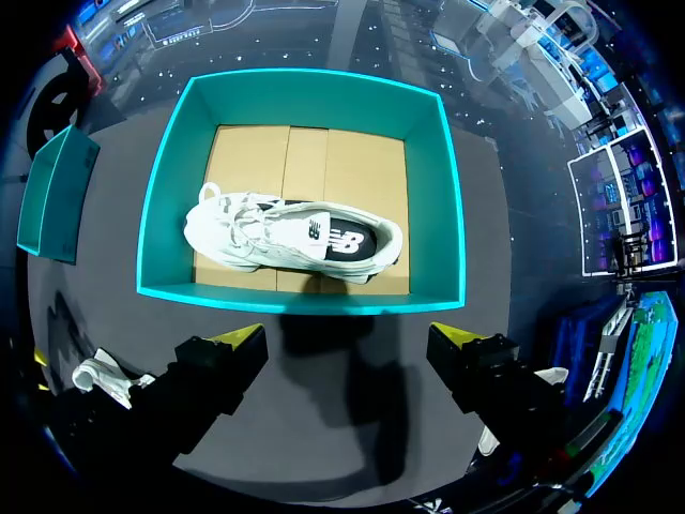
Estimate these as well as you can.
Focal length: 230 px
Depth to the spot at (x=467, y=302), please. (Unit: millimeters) Its depth is about 384 mm.
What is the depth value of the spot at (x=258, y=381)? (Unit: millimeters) The depth is 302 mm.
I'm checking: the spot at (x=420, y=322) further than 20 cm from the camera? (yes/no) yes
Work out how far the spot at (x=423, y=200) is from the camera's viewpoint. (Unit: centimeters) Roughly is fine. Its depth is about 32 cm.
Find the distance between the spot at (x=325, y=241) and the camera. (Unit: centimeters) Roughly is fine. Roughly 24 cm from the viewpoint.
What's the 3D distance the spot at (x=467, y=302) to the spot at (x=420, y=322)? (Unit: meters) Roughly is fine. Estimated: 0.11 m.
